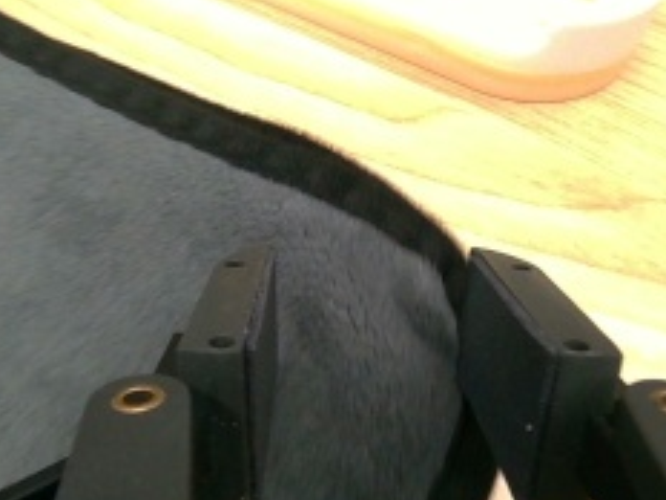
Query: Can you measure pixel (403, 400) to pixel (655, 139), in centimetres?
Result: Around 10.6 cm
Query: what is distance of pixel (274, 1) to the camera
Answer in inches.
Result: Around 7.1 in
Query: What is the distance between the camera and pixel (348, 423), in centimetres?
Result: Around 9.6 cm
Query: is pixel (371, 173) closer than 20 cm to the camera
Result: Yes
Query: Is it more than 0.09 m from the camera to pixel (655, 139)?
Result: Yes
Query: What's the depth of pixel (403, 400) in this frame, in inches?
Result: Around 3.9 in
